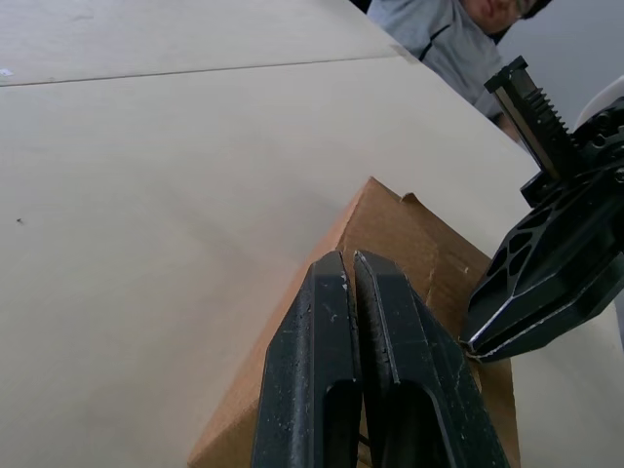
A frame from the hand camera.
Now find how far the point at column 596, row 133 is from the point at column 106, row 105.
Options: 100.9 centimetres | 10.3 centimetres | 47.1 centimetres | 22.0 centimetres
22.0 centimetres
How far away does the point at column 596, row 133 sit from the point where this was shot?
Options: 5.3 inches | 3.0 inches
5.3 inches
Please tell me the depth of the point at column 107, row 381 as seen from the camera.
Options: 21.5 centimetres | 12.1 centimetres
12.1 centimetres
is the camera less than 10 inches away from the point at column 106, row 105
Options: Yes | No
Yes
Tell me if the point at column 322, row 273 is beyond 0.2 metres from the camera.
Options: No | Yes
No
